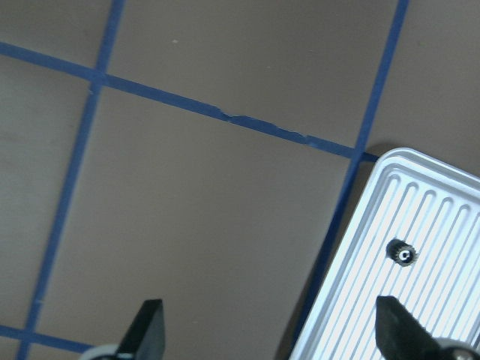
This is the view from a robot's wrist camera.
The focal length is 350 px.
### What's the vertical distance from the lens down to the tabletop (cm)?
31.3 cm

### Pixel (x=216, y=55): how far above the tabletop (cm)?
0.0 cm

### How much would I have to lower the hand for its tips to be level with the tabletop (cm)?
16.2 cm

